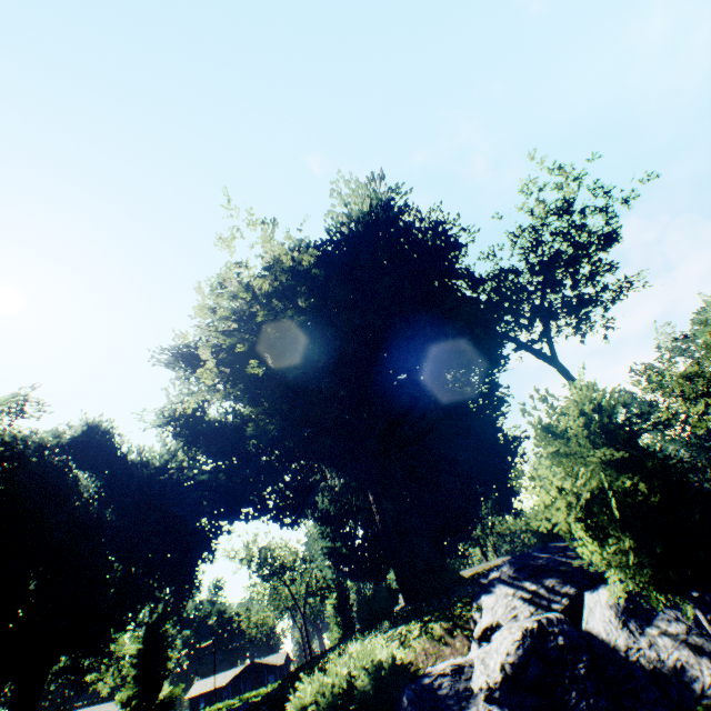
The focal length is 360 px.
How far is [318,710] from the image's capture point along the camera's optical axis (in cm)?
763

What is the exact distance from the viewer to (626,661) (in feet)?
22.2

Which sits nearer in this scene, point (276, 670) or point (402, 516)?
point (402, 516)

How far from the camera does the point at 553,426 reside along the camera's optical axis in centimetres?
661

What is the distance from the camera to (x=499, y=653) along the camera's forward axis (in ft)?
25.4

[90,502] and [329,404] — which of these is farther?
[90,502]

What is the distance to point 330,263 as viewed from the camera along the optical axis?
26328 millimetres

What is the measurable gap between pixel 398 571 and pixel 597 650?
519 inches

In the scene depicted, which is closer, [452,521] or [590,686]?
[590,686]

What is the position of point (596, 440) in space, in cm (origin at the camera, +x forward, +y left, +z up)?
(553, -374, -132)

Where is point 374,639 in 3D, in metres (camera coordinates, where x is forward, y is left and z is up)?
(11.32, -0.62, -9.04)

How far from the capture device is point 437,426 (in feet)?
116

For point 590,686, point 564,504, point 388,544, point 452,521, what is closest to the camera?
point 564,504

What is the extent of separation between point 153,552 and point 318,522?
15.3 metres

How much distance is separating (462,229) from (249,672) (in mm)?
96723

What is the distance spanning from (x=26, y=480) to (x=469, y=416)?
1479 inches

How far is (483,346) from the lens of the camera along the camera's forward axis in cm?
2717

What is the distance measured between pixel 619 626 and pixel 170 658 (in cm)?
6845

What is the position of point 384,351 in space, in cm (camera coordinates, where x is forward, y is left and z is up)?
(2673, -221, 29)

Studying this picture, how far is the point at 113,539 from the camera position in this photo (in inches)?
1115

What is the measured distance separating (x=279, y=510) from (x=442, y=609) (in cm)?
1847

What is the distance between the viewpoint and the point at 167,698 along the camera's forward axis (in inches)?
1972

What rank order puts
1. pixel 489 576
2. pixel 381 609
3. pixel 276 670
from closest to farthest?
pixel 489 576
pixel 381 609
pixel 276 670
